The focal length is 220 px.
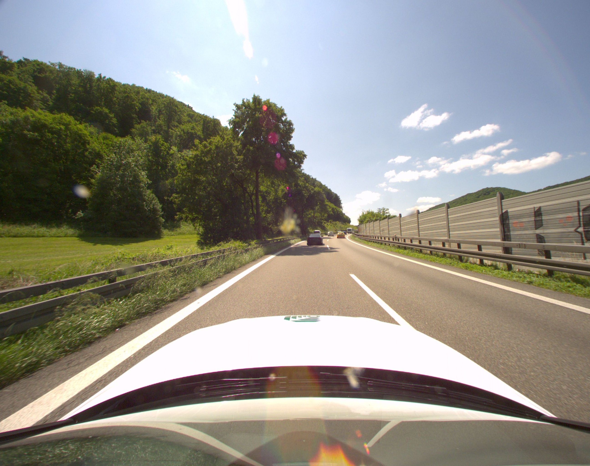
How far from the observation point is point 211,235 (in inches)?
858

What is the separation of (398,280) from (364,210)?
65701 mm

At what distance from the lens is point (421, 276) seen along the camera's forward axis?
757 cm

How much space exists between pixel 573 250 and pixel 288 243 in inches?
906

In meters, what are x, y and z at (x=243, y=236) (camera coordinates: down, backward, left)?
(0.46, -21.81, 5.47)

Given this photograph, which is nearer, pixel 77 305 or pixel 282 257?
pixel 77 305

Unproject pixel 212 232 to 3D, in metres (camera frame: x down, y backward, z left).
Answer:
(0.05, -21.87, 8.61)

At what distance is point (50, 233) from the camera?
96.3 ft

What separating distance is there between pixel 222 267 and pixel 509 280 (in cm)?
951

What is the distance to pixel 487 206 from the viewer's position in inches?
426

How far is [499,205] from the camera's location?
10.1 m

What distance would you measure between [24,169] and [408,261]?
53.2m

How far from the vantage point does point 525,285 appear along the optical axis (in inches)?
245

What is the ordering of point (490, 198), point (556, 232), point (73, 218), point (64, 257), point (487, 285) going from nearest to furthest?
point (487, 285) → point (556, 232) → point (490, 198) → point (64, 257) → point (73, 218)

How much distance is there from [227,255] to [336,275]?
173 inches

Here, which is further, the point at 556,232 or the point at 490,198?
the point at 490,198

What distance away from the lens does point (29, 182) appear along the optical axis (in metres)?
34.4

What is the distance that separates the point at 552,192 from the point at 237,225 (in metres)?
20.2

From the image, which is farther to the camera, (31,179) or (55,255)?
(31,179)

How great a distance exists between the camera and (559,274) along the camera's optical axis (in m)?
6.83

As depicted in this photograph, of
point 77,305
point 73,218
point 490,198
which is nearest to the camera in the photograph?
point 77,305

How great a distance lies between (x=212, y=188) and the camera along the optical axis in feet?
64.5

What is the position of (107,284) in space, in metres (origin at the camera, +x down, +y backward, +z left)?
(1.03, -4.37, 3.79)
